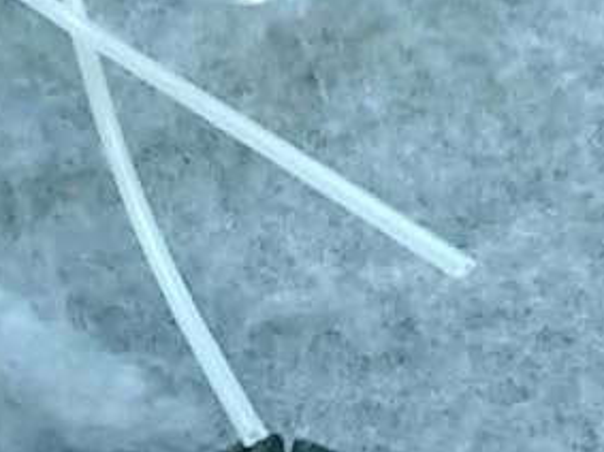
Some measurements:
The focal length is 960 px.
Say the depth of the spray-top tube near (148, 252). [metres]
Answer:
0.15 m or so.
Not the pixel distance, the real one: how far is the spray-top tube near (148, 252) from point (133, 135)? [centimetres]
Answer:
It comes to 2 cm.
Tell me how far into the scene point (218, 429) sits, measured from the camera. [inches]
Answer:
Roughly 5 in from the viewpoint.
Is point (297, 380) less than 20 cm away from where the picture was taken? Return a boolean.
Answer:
True
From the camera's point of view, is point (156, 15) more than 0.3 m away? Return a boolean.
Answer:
False
